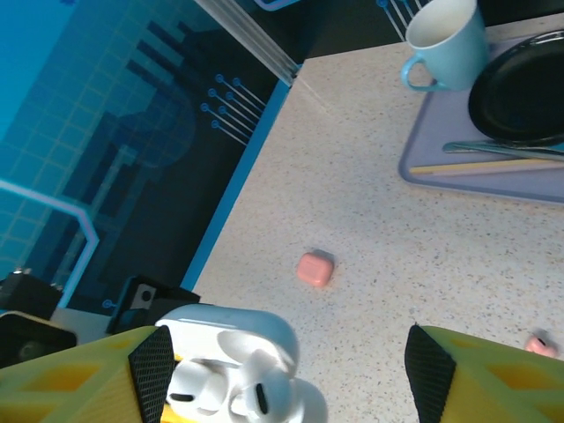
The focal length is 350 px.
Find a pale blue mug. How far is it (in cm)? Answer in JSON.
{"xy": [455, 59], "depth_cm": 42.5}
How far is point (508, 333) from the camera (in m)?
0.341
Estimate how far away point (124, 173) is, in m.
0.681
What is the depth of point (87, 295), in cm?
68.3
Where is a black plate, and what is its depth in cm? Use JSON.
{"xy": [515, 103], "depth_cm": 40.9}
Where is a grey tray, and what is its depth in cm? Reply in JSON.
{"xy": [443, 121], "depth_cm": 48.0}
